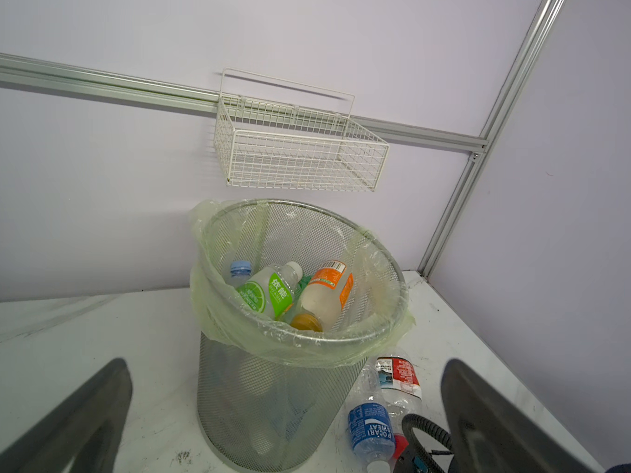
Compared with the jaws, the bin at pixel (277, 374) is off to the left.
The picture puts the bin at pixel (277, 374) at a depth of 13.2 in.
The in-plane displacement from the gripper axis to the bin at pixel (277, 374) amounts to 0.6 in left and 8.6 in down.
